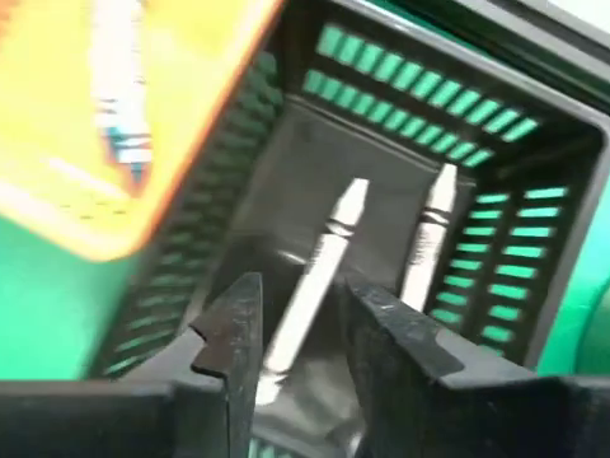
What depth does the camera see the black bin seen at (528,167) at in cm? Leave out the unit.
15
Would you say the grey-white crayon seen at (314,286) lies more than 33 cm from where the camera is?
no
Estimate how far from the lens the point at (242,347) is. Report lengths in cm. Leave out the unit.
7
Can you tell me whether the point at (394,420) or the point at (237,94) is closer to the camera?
point at (394,420)
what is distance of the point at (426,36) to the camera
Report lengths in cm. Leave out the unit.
13
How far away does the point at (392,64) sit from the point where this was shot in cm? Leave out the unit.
14
